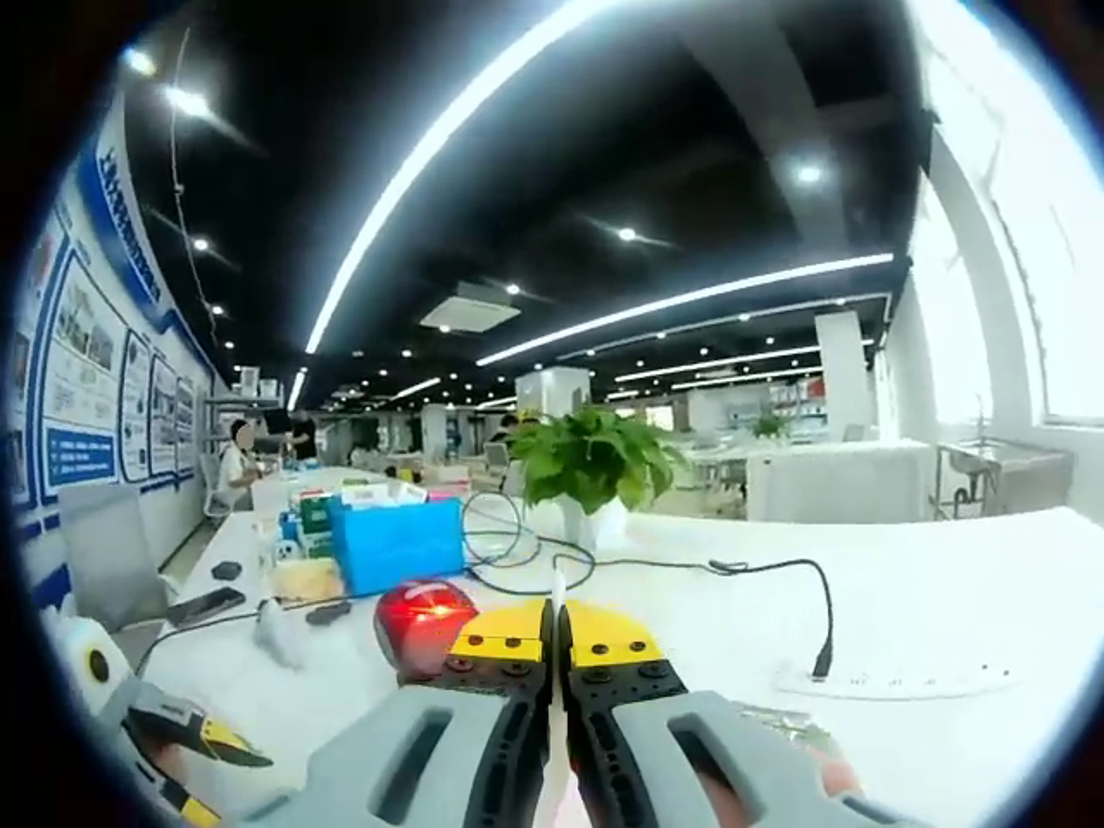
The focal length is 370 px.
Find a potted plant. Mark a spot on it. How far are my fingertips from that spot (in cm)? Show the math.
Where the fingertips would meet: at (603, 576), depth: about 12.8 cm
Potted plant: at (595, 461), depth: about 69.0 cm
Ahead = object depth - fingertip depth = 69.0 - 12.8 = 56.2 cm
Right of the fingertips: about 3.2 cm
Down from the fingertips: about 1.0 cm
Total distance = sqrt(ahead^2 + right^2 + down^2) = sqrt(56.2^2 + 3.2^2 + 1.0^2) = 56.3 cm
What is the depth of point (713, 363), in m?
4.81
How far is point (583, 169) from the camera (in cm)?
213.7
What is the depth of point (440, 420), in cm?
520.3
